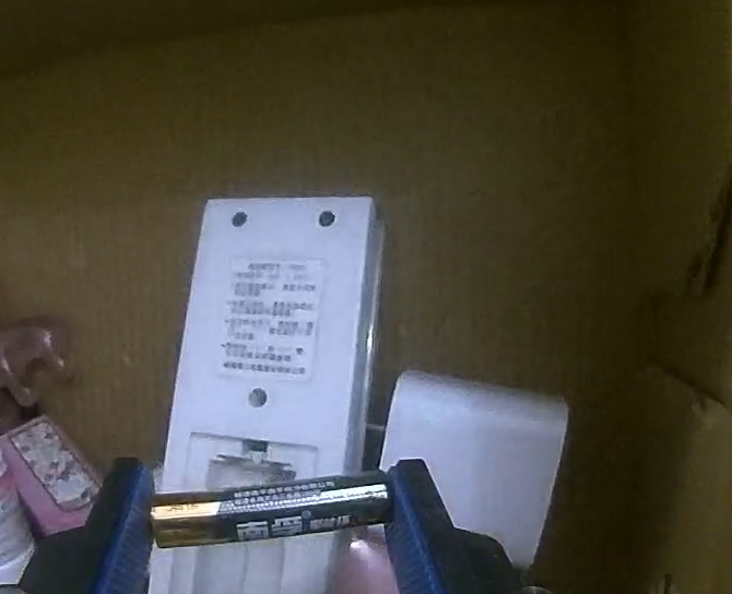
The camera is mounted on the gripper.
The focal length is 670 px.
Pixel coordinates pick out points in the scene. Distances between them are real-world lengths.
### Kindly provide the distance between the point at (616, 134) and the point at (670, 544).
10.0cm

### Which of these is closer to the viewer: the point at (212, 413) or the point at (80, 138)?
the point at (212, 413)

### Which object has the greater depth, the point at (498, 406) or the point at (408, 189)?
the point at (408, 189)

### Tell me: the point at (670, 544) or the point at (616, 134), which is nearer the camera?
the point at (670, 544)

### How far is the point at (462, 210) from me, looking through this camera?
17.2cm

